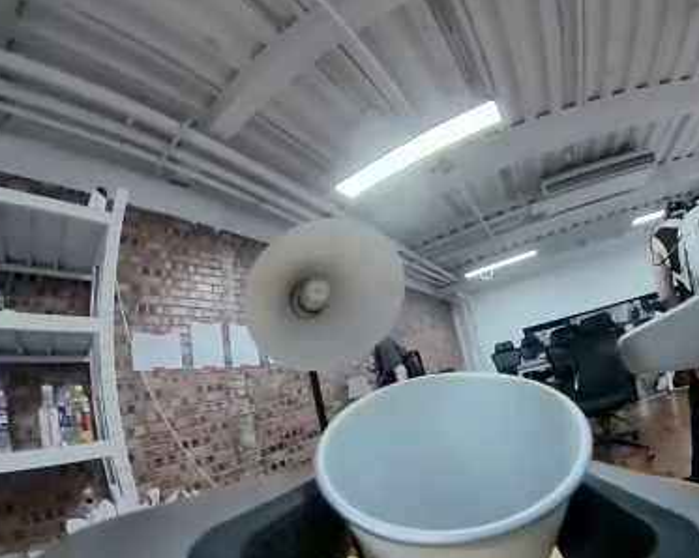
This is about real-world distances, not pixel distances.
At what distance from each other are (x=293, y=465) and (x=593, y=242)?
5.10 metres

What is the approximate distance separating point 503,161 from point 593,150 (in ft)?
4.28

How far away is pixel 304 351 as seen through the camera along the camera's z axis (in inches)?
11.41

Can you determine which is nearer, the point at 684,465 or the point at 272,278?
the point at 272,278

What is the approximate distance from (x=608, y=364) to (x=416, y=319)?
9.270 feet

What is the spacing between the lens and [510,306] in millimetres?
4341

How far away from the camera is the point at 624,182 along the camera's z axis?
2.16 m

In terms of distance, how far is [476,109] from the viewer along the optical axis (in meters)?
1.36

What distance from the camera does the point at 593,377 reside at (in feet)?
5.22

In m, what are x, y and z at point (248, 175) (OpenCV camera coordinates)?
(-0.751, -0.751, 2.117)

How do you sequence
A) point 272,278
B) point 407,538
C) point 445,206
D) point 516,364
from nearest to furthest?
point 407,538 → point 272,278 → point 445,206 → point 516,364

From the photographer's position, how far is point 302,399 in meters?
2.15

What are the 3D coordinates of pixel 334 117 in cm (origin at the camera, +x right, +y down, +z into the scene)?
(-16.3, -120.1, 207.9)

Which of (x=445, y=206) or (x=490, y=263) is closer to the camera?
(x=445, y=206)

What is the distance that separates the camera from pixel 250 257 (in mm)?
2319

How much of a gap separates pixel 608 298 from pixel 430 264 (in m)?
3.02

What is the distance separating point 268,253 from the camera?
0.680 feet

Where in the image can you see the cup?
[456,491]
